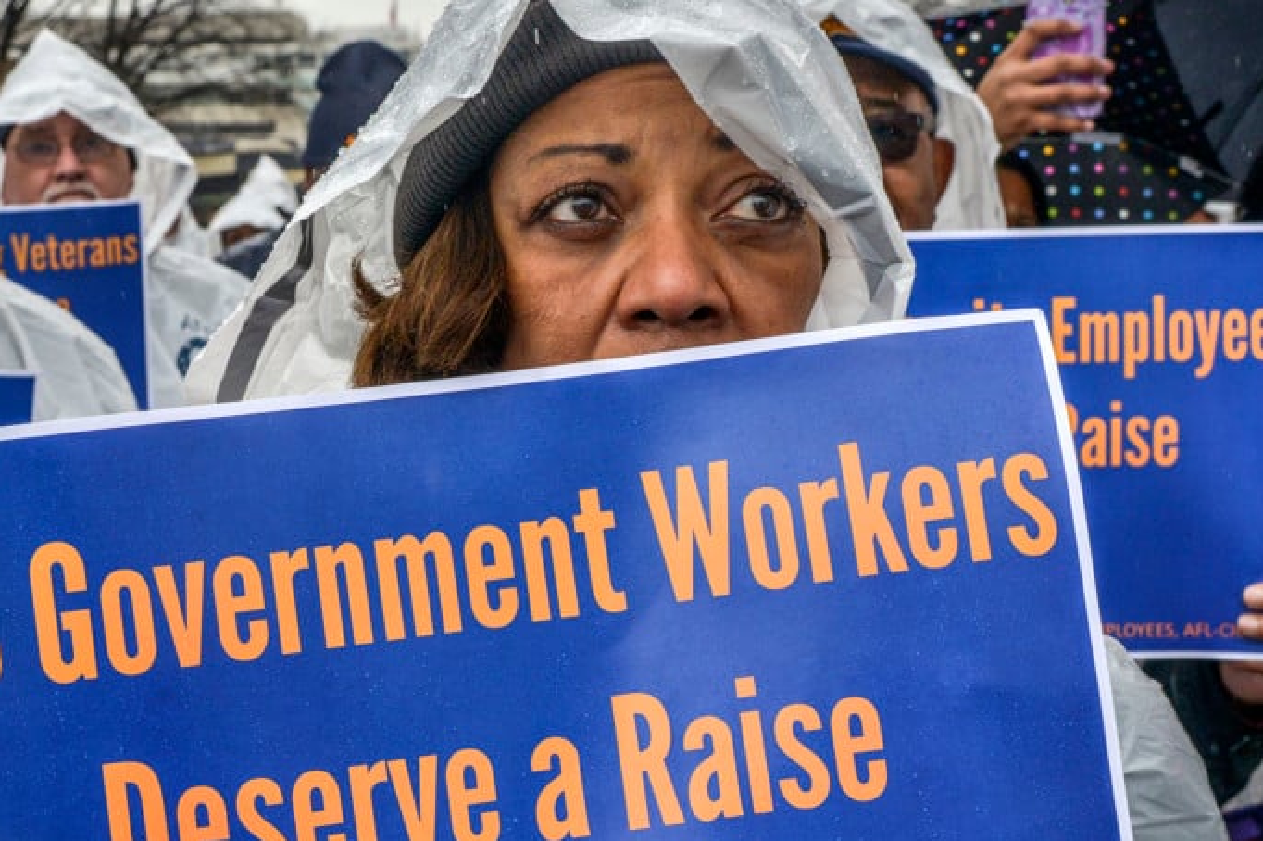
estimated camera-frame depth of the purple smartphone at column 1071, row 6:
2.34 m.
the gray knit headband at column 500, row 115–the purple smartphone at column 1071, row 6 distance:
1.01 m.
